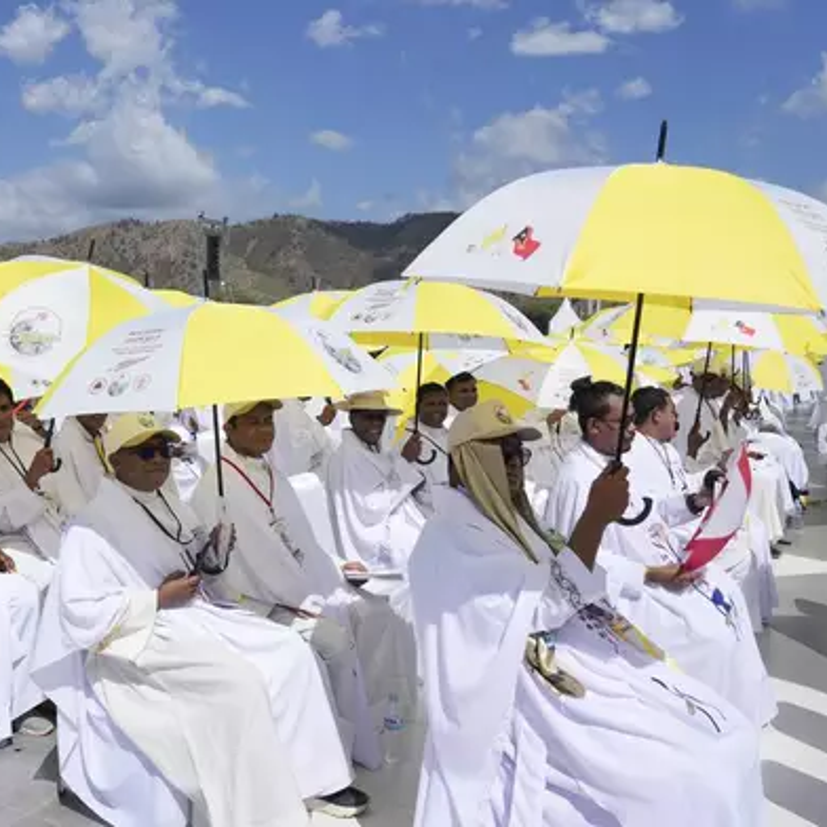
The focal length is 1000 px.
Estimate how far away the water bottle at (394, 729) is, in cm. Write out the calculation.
Opposite edges: (392, 696), (396, 760)
True size: about 32.2 cm
Apparent size = sqrt((396 - 392)^2 + (760 - 696)^2) = 64 px
Depth = focal length * true size / apparent size = 1000 * 32.2 / 64 = 503.1 cm
